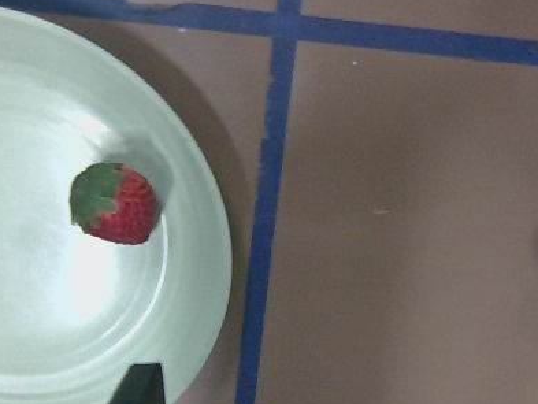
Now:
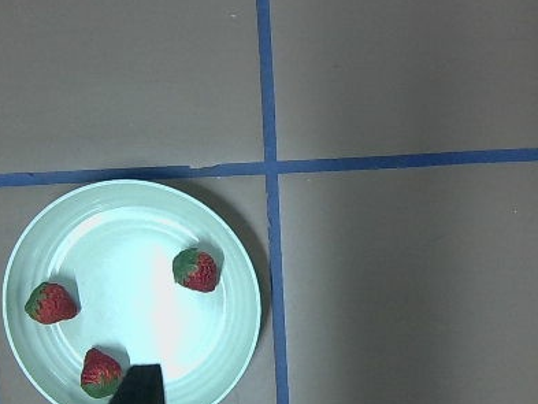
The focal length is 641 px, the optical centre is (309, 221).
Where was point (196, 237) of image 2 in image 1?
[123, 140]
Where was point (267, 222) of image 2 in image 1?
[263, 130]
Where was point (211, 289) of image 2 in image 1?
[141, 240]
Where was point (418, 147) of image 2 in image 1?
out of view
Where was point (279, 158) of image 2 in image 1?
[307, 10]
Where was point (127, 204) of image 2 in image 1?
out of view
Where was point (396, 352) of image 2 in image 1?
[442, 377]
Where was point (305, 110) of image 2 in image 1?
out of view
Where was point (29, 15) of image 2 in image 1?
out of view
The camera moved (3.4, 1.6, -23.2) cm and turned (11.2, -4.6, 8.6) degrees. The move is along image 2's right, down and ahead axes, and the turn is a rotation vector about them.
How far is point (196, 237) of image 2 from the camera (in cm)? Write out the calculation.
Match in image 1: (123, 140)
Lens distortion: small
With the camera's turn undone = (123, 140) rotated by (-11.2, 4.6, -8.6) degrees = (177, 290)
Parallax in y = 290 − 237 = 53 px
Pixels from centre = 290 − 221 = 69 px
Depth = (focal length × move down − pixels from centre × move ahead) / parallax = (641 × 1.6 − 69 × (-23.2)) / 53 = (1025.6 − (-1600.8)) / 53 = 2626.4 / 53 = 49.6 cm
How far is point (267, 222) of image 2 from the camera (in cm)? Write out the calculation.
Match in image 1: (263, 130)
Lens distortion: small
With the camera's turn undone = (263, 130) rotated by (-11.2, 4.6, -8.6) degrees = (311, 260)
Parallax in x = 311 − 267 = 44 px
Pixels from centre = 311 − 309 = 2 px
Depth = (focal length × move right − pixels from centre × move ahead) / parallax = (641 × 3.4 − 2 × (-23.2)) / 44 = (2179.4 − (-46.4)) / 44 = 2225.8 / 44 = 50.6 cm
